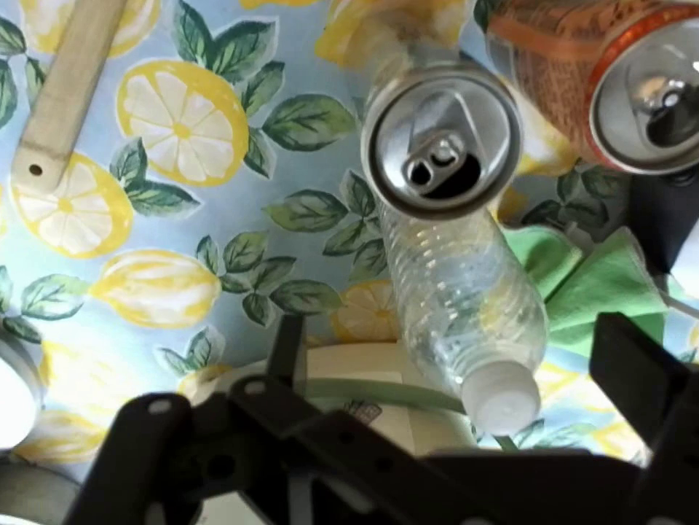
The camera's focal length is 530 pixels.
If a tape measure were stretched from the copper can at column 635, row 70 to the silver can at column 440, row 128, which way would it unroll in the image, right or left? Left
If the image's left-right axis were reversed, which side of the copper can at column 635, row 70 would the silver can at column 440, row 128 be on: left or right? Right
